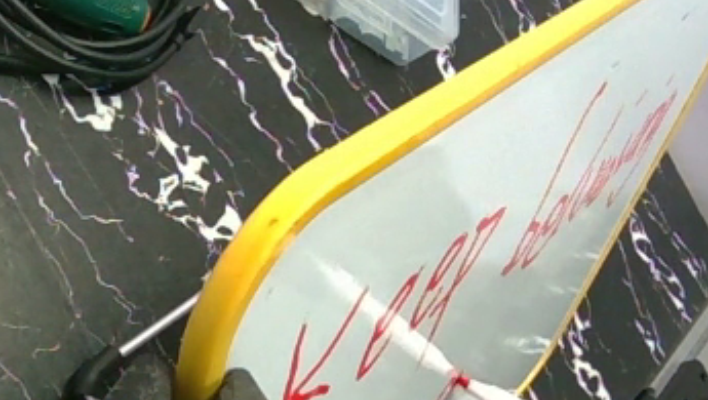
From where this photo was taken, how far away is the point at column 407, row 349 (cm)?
approximately 22.9 cm

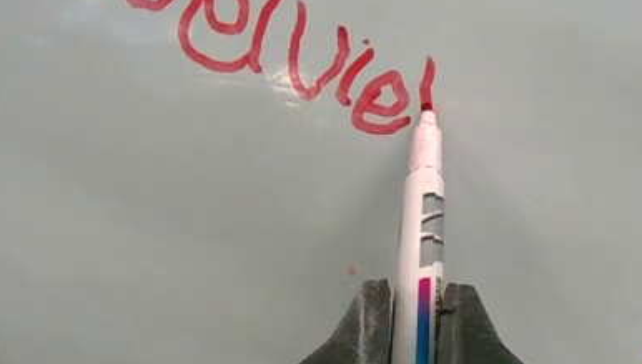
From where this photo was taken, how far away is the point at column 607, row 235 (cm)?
approximately 18.6 cm

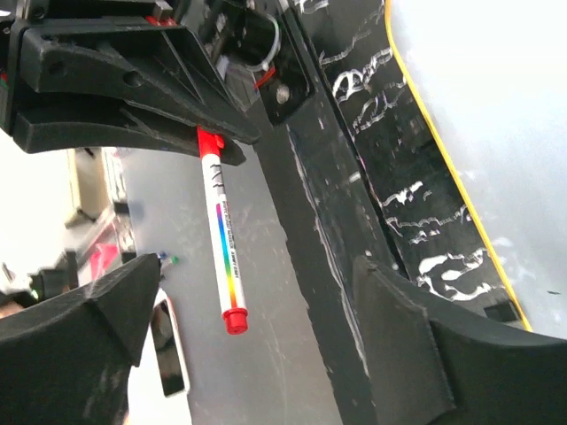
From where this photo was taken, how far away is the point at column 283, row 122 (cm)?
approximately 46.0 cm

